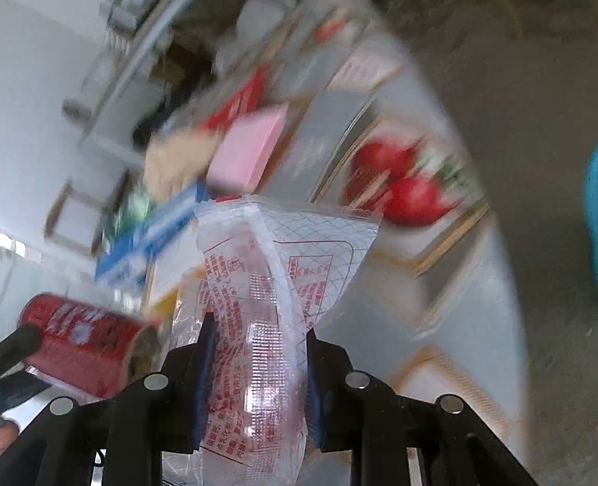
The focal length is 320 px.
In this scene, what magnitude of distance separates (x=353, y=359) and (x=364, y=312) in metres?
0.024

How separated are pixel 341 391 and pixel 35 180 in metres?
2.111

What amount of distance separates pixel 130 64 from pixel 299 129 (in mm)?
1005

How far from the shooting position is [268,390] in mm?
96

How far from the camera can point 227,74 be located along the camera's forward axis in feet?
2.163

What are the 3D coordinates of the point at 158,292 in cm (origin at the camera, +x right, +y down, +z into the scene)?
(-14.0, 5.0, 29.5)

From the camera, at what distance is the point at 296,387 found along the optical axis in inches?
3.84

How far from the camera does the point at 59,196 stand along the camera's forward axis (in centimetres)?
144.9

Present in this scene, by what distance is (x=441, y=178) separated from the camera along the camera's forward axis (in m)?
0.179

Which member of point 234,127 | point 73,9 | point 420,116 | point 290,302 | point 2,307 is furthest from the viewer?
point 73,9

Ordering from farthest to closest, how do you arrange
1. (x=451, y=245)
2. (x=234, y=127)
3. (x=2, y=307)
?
(x=2, y=307) → (x=234, y=127) → (x=451, y=245)

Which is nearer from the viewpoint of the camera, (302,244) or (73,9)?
(302,244)

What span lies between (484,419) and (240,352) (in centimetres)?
11.0

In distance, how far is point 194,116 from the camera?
0.666 m

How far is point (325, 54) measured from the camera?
32.8 cm

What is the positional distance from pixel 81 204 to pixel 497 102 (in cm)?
202.9

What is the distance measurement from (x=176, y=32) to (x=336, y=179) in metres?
2.265

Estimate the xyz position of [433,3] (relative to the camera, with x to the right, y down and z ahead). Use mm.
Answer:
(578, -936, 922)

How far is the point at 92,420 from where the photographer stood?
0.059 meters

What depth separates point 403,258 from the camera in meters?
0.158

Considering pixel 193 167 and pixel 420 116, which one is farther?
pixel 193 167

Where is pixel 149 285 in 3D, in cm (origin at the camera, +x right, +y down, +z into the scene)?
(-16.6, 4.8, 32.7)

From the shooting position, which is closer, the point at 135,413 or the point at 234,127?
the point at 135,413
